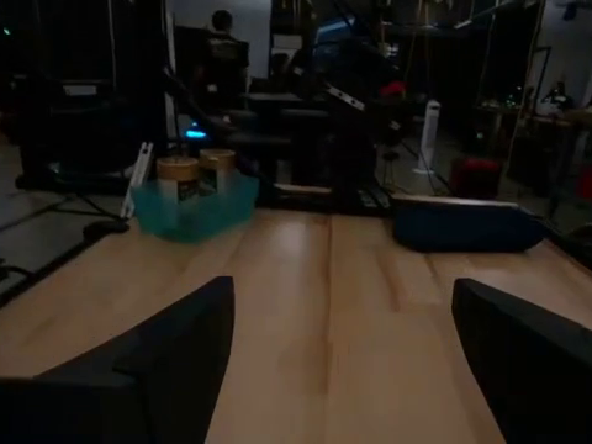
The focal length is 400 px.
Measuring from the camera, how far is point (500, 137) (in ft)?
16.33

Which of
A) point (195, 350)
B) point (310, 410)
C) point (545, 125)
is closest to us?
point (195, 350)

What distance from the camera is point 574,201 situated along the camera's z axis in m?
3.02

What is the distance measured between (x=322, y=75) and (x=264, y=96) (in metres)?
0.72

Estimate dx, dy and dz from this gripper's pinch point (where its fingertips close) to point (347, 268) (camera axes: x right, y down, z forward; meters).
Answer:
(0.055, 0.044, 0.436)

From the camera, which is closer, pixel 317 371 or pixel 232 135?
pixel 317 371

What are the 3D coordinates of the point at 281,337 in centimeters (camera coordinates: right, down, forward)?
(-1.4, 11.3, 39.4)

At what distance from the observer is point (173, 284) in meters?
0.48

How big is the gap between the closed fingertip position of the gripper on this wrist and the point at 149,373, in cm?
6.0

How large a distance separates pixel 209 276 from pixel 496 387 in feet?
1.46

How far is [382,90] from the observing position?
0.56 metres

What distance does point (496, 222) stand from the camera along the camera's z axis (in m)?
0.66

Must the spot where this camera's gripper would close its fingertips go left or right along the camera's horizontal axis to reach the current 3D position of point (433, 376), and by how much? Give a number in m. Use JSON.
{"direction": "right", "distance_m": 0.107}

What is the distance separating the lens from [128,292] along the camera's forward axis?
45.9 centimetres

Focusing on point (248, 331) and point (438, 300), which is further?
point (438, 300)

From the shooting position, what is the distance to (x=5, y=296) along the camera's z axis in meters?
0.43

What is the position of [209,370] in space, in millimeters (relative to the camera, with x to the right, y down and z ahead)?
(-19, 32, 86)

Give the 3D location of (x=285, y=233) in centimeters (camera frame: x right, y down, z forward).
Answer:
(-1.6, 1.9, 65.0)

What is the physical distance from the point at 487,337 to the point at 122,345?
0.244ft

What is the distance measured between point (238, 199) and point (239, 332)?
0.32 meters

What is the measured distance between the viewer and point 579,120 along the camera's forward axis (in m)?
2.86

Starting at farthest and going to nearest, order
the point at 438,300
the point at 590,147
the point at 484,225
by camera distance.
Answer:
the point at 590,147 > the point at 484,225 > the point at 438,300

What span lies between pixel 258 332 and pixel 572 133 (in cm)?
369.1

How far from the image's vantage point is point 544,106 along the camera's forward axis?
4829mm

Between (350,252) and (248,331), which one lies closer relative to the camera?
(248,331)

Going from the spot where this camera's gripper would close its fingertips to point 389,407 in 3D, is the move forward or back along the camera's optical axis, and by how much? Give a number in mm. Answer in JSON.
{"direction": "forward", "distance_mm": 205}

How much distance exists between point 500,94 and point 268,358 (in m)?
5.56
